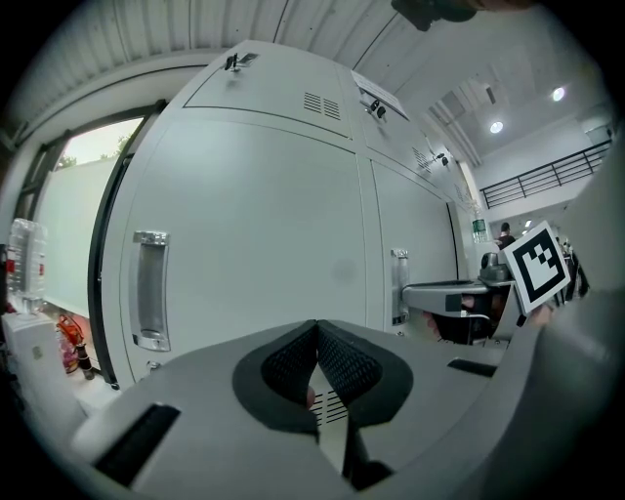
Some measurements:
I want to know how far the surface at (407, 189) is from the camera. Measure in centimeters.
23.3 cm
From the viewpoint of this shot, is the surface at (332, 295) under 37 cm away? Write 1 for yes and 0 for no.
1
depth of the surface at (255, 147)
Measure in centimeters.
13.7 cm
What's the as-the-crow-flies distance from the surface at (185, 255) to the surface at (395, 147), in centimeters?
38.4 cm
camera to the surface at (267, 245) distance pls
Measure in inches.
5.1 in
